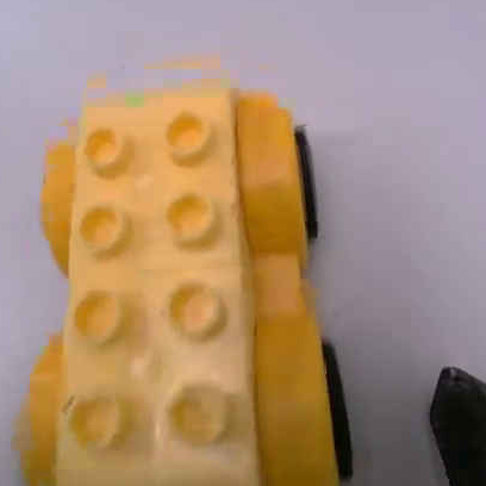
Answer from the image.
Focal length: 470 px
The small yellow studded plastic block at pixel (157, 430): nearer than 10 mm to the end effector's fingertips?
nope
